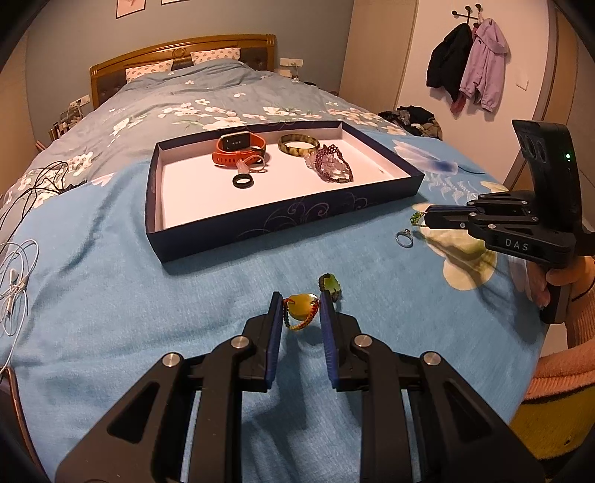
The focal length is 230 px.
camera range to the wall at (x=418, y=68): 132 cm
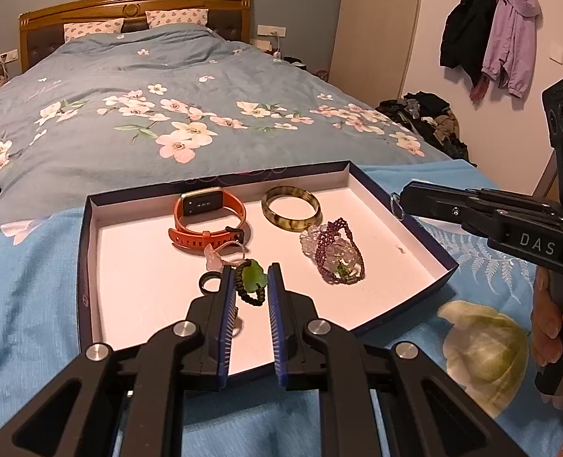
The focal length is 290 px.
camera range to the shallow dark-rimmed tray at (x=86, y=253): 18 cm
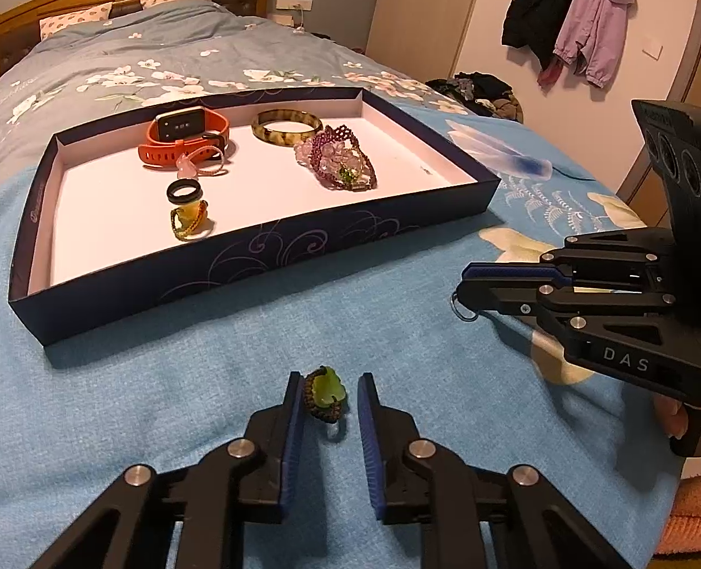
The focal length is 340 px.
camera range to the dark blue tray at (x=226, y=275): 15 cm
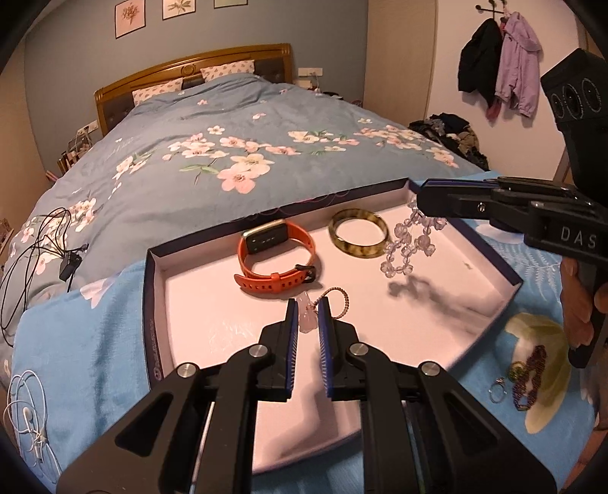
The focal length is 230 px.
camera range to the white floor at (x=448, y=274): 20 cm
